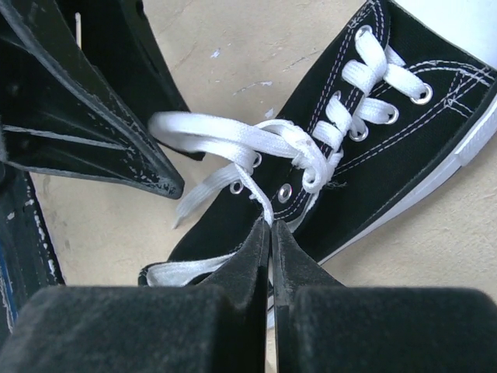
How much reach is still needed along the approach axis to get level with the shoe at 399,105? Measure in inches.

about 1.8 in

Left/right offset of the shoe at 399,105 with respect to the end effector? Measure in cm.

right 6.0 cm

